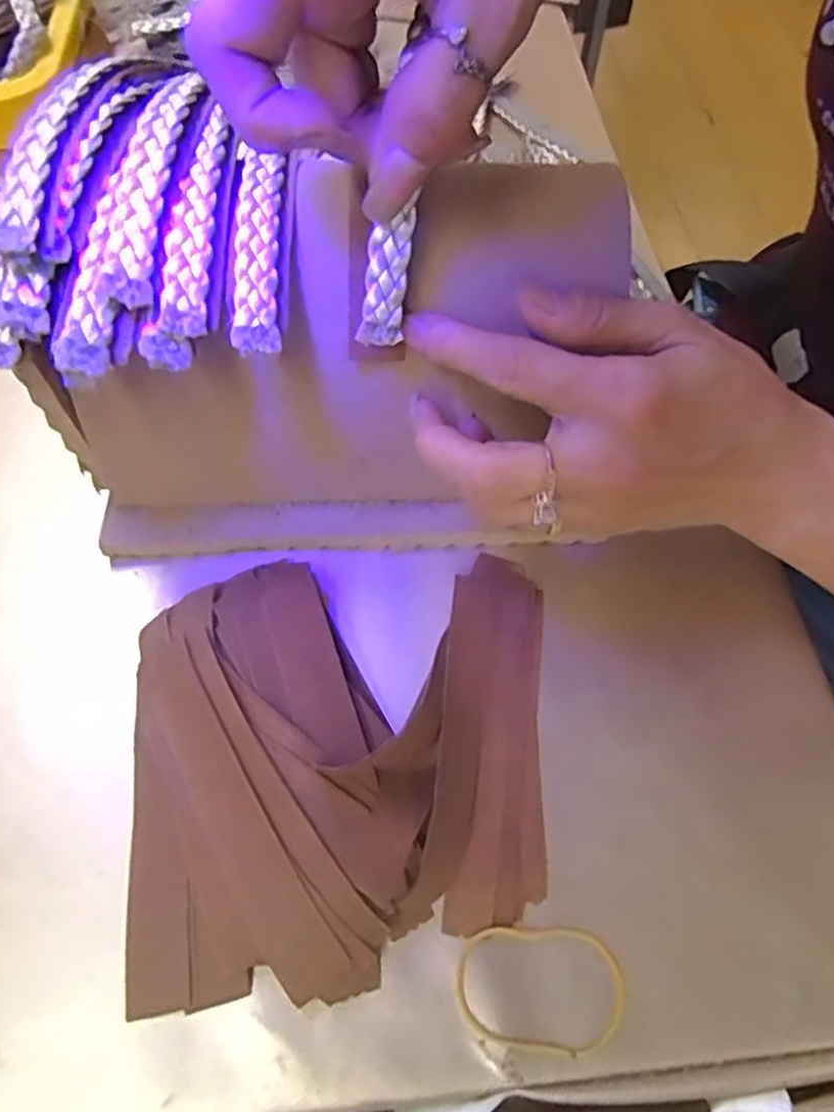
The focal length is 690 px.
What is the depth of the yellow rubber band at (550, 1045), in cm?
21.0
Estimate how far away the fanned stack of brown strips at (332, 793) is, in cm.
23.5
